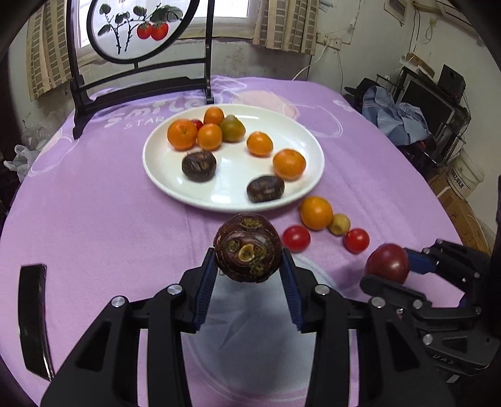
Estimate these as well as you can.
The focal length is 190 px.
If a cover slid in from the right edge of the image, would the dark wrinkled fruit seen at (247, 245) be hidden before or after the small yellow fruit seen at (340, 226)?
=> After.
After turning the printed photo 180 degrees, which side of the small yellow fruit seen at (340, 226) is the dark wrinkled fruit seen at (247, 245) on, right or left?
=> Right.
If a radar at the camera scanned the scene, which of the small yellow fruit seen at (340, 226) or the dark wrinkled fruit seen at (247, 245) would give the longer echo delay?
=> The small yellow fruit.
